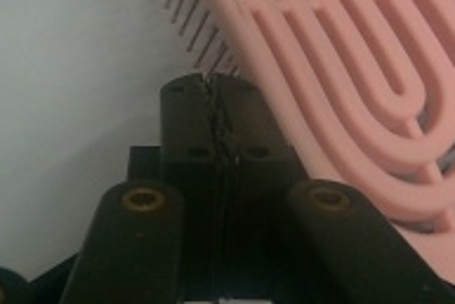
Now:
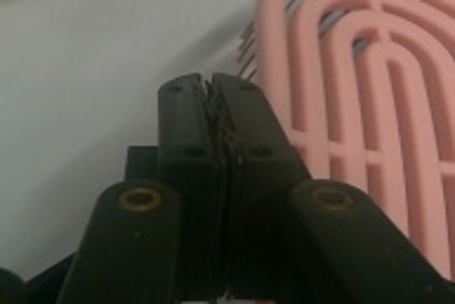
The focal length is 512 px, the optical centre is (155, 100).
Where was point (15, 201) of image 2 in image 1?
[82, 40]
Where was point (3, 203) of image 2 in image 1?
[71, 41]
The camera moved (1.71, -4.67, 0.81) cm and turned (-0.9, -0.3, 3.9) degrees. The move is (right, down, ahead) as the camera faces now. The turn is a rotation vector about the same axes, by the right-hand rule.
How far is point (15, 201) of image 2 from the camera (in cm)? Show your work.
Same point in image 1: (82, 40)
Lens distortion: small
Corrected for the turn = (82, 40) rotated by (0.9, 0.3, -3.9) degrees = (80, 37)
Parallax in y = 37 - 201 = -164 px
Pixels from centre = 37 - 100 = -63 px
Depth = (focal length * move down - pixels from centre * move ahead) / parallax = (512 * (-4.67) - (-63) * 0.81) / (-164) = (-2391.04 - (-51.03)) / (-164) = -2340.01 / (-164) = 14.3 cm
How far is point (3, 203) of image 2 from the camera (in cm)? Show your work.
Same point in image 1: (71, 41)
Lens distortion: small
Corrected for the turn = (71, 41) rotated by (0.9, 0.3, -3.9) degrees = (70, 39)
Parallax in y = 39 - 203 = -164 px
Pixels from centre = 39 - 100 = -61 px
Depth = (focal length * move down - pixels from centre * move ahead) / parallax = (512 * (-4.67) - (-61) * 0.81) / (-164) = (-2391.04 - (-49.41)) / (-164) = -2341.63 / (-164) = 14.3 cm
